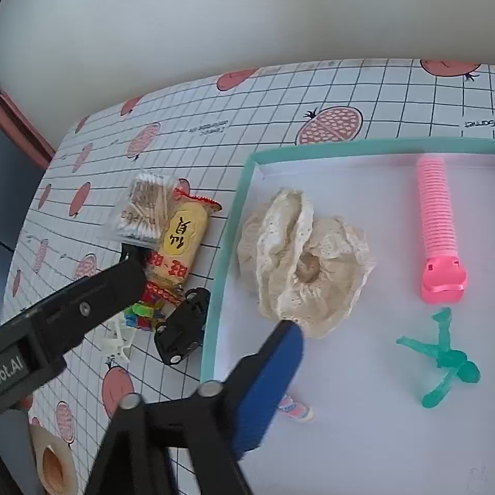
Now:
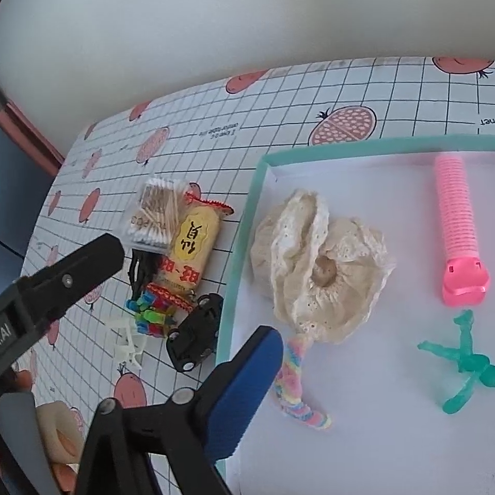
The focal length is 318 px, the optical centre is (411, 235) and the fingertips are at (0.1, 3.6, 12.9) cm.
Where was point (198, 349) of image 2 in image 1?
[185, 342]
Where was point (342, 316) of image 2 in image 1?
[325, 312]
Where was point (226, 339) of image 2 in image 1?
[213, 333]
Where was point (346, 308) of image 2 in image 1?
[329, 304]
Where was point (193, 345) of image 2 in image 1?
[180, 338]
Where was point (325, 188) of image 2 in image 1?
[310, 187]
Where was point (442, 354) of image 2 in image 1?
[421, 350]
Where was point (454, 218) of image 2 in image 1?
[434, 218]
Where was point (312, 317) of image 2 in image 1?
[295, 312]
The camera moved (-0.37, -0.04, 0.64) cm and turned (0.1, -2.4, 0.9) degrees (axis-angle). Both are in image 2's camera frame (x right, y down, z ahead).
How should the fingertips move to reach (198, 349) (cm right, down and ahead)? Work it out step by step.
In image 1: (185, 342)
Lens distortion: too large to triangulate
Depth ≈ 18.6 cm
Right of the camera ≈ -15.9 cm
Down from the camera ≈ 8.5 cm
From the fingertips = (right, down, depth) − fingertips = (-15.9, 8.5, 18.6) − (0.1, 3.6, 12.9) = (-16.0, 4.9, 5.7) cm
Between the fingers? no
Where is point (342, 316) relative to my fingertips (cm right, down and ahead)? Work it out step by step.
In image 1: (325, 312)
Lens distortion: small
With the camera's turn undone = (325, 312) rotated by (-0.1, 2.4, -0.9) degrees = (340, 313)
Shift in y = 313 − 316 = -3 px, too small to triangulate
Depth ≈ 19.3 cm
Right of the camera ≈ -4.4 cm
Down from the camera ≈ 5.2 cm
From the fingertips = (right, down, depth) − fingertips = (-4.4, 5.2, 19.3) − (0.1, 3.6, 12.9) = (-4.5, 1.6, 6.4) cm
Between the fingers? no
